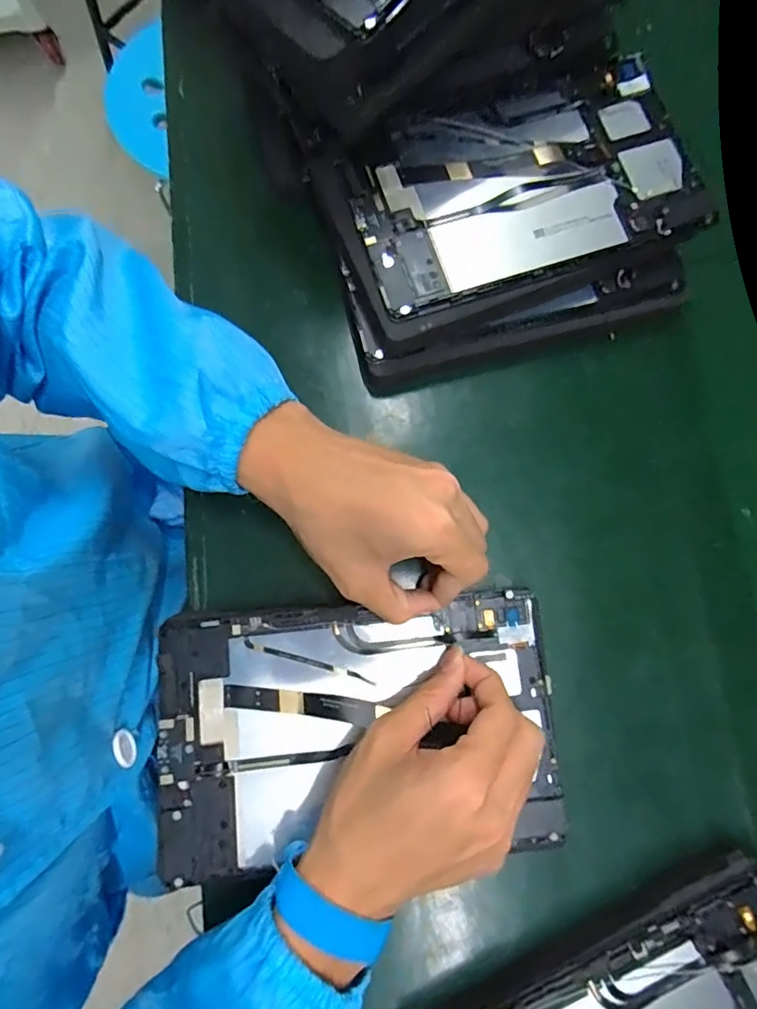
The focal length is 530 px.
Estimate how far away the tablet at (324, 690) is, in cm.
32.6
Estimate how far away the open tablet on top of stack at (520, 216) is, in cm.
36.7
